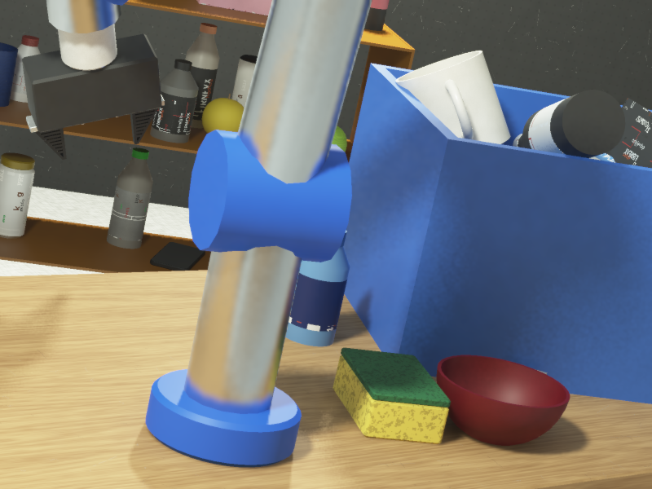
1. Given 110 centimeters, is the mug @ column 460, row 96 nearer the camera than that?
No.
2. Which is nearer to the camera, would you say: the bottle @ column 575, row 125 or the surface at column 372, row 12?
The bottle @ column 575, row 125.
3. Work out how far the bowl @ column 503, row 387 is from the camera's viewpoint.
170 centimeters.
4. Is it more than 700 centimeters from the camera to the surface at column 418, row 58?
No.
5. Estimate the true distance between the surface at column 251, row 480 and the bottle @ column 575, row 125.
52 centimeters.
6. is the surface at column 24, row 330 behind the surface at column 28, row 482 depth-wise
Yes.
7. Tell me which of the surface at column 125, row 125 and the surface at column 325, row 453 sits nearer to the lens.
The surface at column 325, row 453.
